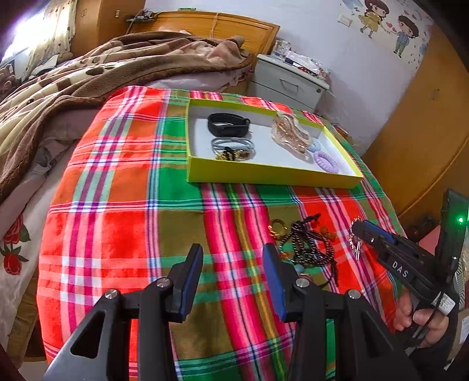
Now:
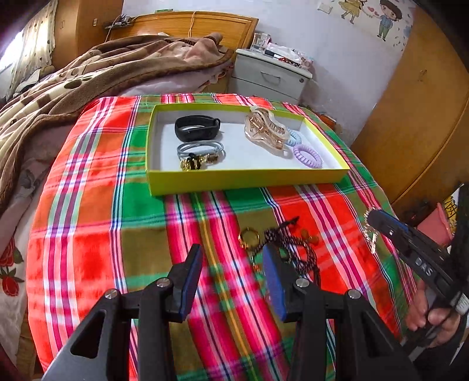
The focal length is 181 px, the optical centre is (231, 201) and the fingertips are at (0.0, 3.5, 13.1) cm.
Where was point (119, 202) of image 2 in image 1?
[155, 185]
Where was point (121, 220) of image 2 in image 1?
[157, 201]
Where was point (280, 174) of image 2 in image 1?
[304, 174]
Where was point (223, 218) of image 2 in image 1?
[256, 208]
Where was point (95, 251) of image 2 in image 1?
[127, 229]
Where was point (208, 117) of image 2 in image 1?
[239, 116]
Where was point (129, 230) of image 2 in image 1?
[167, 211]
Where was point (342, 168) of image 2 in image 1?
[356, 175]
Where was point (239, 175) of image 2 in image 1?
[272, 171]
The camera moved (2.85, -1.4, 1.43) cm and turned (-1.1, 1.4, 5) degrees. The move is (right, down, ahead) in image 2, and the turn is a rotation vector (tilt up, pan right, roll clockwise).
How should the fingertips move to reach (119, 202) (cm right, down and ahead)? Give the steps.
Same point in image 1: (155, 185)
Lens distortion: too large to triangulate
Depth: about 15.4 cm
Right of the camera: about -11.1 cm
Down from the camera: about 0.1 cm
Offset = (right, down, depth) - fingertips = (-11.1, 0.1, 15.4) - (0.0, 3.5, 13.1) = (-11.1, -3.4, 2.3) cm
Between the fingers? no
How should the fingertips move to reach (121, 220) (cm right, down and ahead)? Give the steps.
Same point in image 1: (157, 201)
Lens distortion: too large to triangulate
Depth: about 14.4 cm
Right of the camera: about -10.2 cm
Down from the camera: about 1.7 cm
Offset = (right, down, depth) - fingertips = (-10.2, 1.7, 14.4) - (0.0, 3.5, 13.1) = (-10.2, -1.8, 1.3) cm
Between the fingers? no
